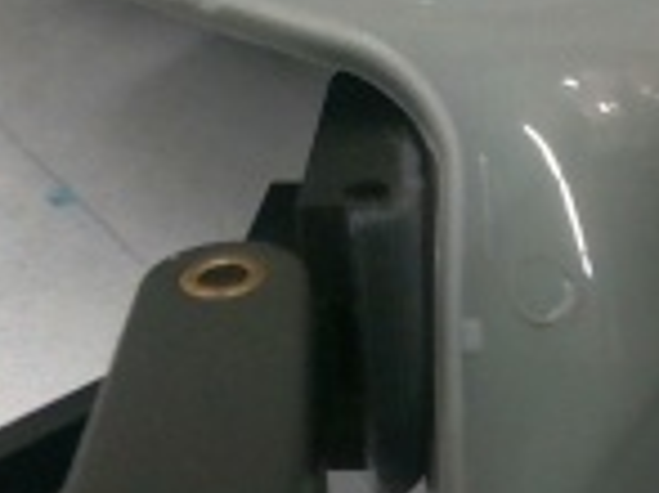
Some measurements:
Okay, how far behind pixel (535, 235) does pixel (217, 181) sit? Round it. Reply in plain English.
With pixel (535, 235) set to zero depth, pixel (217, 181) sits at 4 centimetres.

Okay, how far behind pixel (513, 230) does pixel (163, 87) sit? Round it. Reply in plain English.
With pixel (513, 230) set to zero depth, pixel (163, 87) sits at 4 centimetres.

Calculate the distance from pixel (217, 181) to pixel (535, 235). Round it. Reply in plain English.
The estimated distance from pixel (535, 235) to pixel (217, 181) is 5 centimetres.

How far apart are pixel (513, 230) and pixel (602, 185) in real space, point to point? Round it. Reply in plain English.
The actual distance between pixel (513, 230) and pixel (602, 185) is close to 1 centimetre.

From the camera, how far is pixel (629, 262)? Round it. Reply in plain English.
The image puts pixel (629, 262) at a depth of 8 centimetres.

